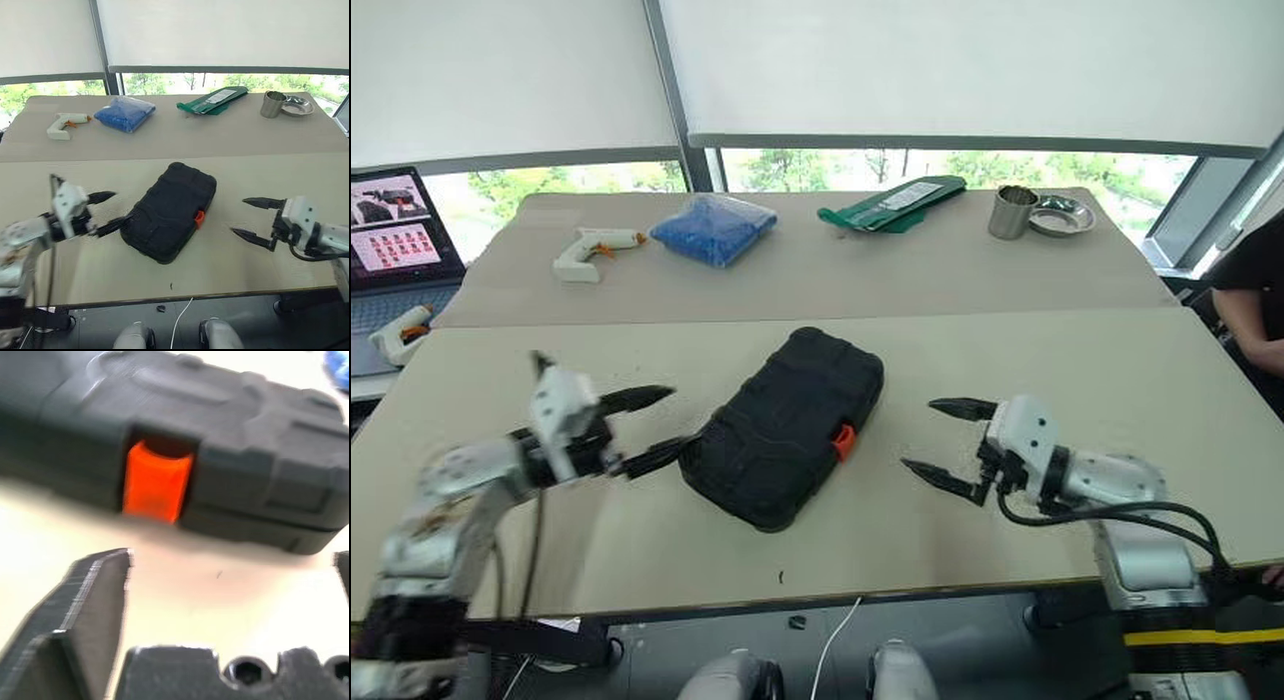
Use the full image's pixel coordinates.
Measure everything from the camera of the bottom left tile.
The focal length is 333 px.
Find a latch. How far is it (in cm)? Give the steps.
Position in the image: (156, 481)
Endpoints: (145, 517), (161, 455)
Apparent span = sqrt((161 - 145)^2 + (517 - 455)^2) = 64 px
Actual span ≈ 3.2 cm
Depth = focal length * actual span / apparent span = 333 * 3.2 / 64 = 16.7 cm
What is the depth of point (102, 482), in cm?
16.6
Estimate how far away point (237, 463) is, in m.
0.16
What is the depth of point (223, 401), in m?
0.20
